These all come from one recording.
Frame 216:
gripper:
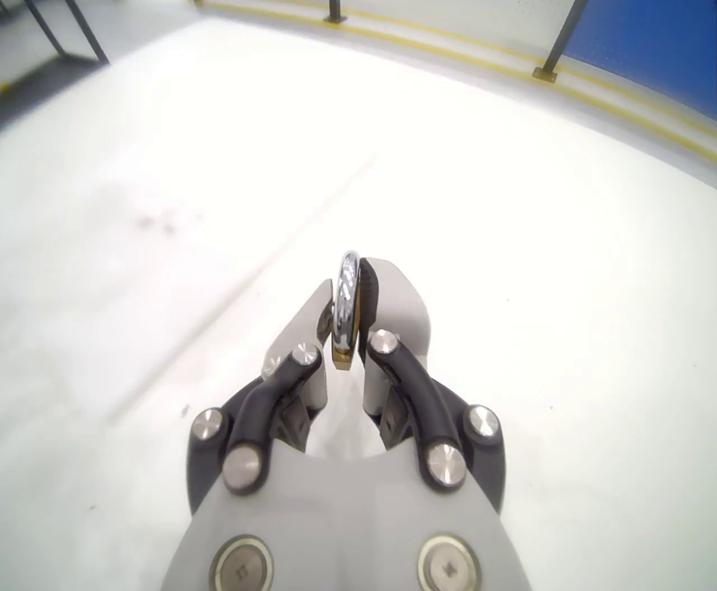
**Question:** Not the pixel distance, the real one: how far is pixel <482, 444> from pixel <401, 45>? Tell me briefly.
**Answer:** Just about 211.8cm.

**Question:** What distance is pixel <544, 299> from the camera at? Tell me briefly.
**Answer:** The depth is 19.0cm.

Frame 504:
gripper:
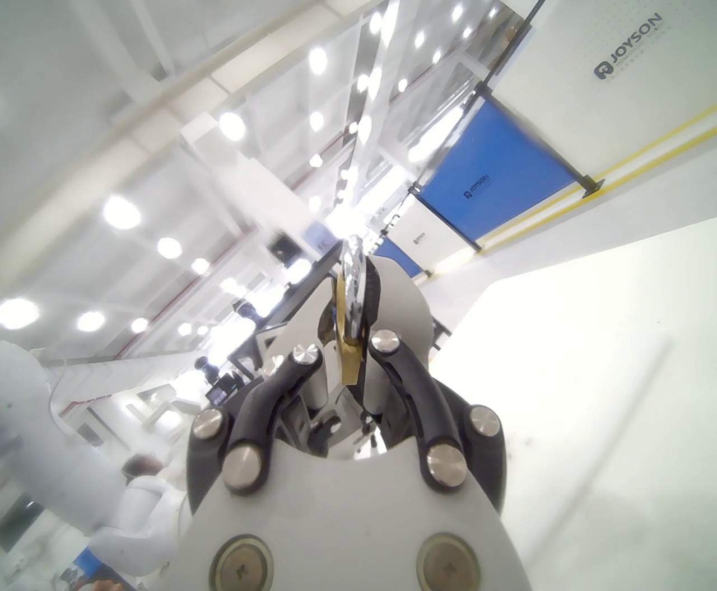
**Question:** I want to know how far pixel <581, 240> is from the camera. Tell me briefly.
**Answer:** Its depth is about 155.7cm.

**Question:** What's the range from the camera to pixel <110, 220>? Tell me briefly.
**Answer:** The camera is 278.3cm from pixel <110, 220>.

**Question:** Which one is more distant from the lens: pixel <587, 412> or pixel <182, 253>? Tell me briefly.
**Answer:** Probably pixel <182, 253>.

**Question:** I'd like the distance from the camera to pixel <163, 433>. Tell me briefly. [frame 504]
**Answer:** About 458.7cm from the camera.

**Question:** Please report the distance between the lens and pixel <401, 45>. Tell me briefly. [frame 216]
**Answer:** The camera is 155.9cm from pixel <401, 45>.

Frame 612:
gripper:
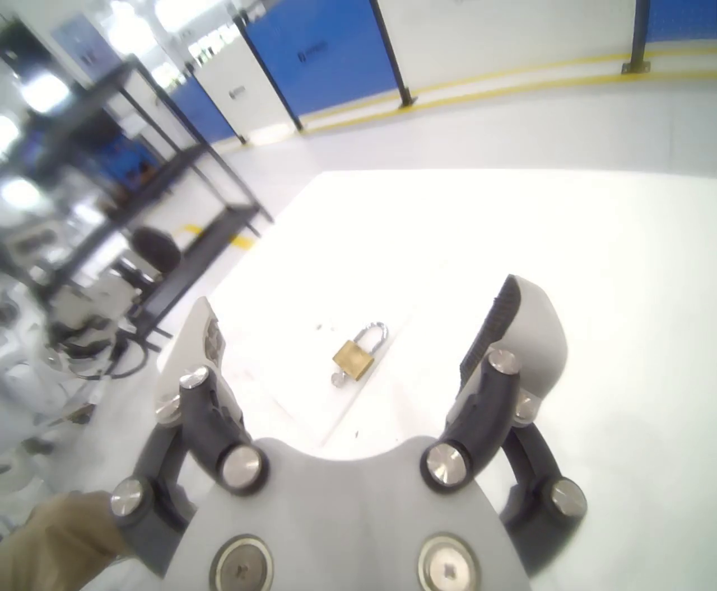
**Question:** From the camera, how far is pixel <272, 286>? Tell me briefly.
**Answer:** Maybe 51.0cm.

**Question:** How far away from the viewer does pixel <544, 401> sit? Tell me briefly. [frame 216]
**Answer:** The camera is 16.0cm from pixel <544, 401>.

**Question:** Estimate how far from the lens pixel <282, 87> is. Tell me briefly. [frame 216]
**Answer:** Approximately 31.5cm.

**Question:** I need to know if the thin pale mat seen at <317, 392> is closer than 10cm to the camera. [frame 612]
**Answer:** no

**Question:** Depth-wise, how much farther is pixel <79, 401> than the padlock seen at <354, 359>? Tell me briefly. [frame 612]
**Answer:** My estimate is 110.3cm.

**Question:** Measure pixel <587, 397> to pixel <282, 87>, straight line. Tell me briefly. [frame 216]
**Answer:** About 41.6cm.

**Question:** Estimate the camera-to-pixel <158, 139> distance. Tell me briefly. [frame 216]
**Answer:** The depth is 27.0cm.

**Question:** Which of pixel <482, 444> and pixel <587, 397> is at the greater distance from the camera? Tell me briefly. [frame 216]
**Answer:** Pixel <587, 397> is the more distant one.

